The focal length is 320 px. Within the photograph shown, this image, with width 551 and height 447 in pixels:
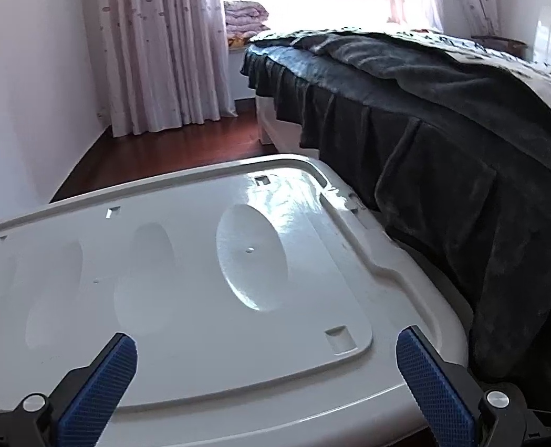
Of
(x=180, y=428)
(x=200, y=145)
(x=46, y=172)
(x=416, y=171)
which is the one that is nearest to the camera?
(x=180, y=428)

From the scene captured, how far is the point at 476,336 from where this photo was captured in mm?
228

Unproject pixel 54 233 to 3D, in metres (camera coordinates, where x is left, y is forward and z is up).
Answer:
(0.327, 0.398, -0.010)

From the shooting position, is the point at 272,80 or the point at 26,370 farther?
the point at 272,80

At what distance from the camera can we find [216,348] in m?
0.24

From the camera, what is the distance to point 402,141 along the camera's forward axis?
32.9 centimetres

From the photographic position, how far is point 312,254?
1.090ft

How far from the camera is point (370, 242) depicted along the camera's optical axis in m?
0.33

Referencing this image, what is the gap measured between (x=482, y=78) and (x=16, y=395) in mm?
537

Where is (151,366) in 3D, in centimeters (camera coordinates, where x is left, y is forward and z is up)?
(9.9, 22.6, -11.3)

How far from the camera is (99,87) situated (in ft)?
5.59

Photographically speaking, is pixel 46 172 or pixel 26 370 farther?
pixel 46 172

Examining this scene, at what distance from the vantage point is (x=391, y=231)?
343mm

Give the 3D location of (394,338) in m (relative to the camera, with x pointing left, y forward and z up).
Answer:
(-0.097, 0.238, -0.092)

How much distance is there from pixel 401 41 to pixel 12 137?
1.17 m

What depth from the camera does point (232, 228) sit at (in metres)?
0.38

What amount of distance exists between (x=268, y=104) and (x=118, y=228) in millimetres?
1020

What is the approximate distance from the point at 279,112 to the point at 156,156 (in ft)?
3.30

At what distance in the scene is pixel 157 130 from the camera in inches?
75.09

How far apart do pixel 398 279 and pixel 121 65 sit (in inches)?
78.86

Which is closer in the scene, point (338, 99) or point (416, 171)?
point (416, 171)

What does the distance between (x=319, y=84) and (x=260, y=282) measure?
418mm

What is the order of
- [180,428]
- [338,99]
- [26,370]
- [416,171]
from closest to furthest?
[180,428]
[26,370]
[416,171]
[338,99]
